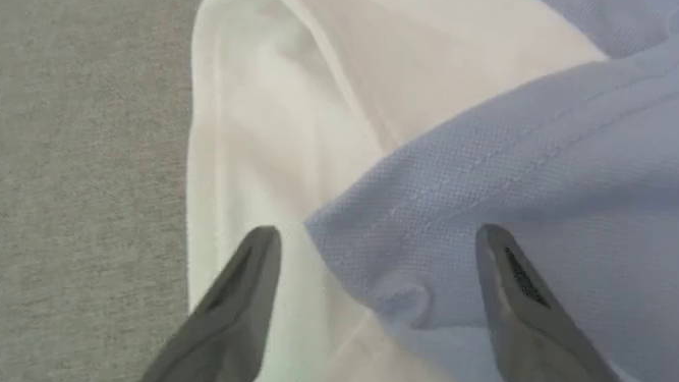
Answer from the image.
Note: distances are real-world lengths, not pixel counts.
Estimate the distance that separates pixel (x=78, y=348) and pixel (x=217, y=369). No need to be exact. 3 inches
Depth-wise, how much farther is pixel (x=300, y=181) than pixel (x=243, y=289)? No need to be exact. 2 inches
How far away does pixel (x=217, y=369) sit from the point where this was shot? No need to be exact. 3 inches
